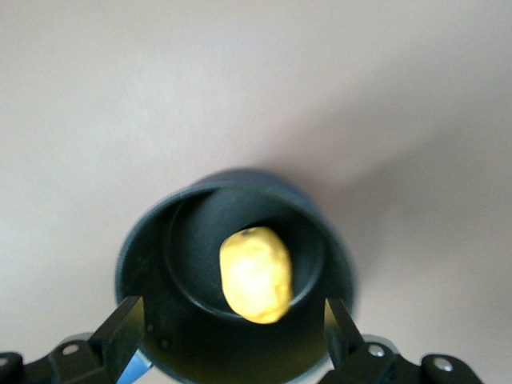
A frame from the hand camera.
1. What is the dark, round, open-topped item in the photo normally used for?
Holding things
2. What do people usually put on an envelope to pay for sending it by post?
A postage stamp
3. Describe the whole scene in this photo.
A dark, round, open container stands on a plain pale surface, with a yellow, potato-like object inside it. Two black gripper fingers reach in from the bottom corners, and a small bit of bright blue shows near the left one. A soft shadow falls to the upper right of the container.
4. Does the potato at 256,274 lie closer than 3 cm to the tips of the claw? Yes or no?
No.
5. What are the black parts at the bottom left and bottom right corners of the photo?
They are the fingers of the gripper.
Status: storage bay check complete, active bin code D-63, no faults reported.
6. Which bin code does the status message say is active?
The active bin code is D-63.
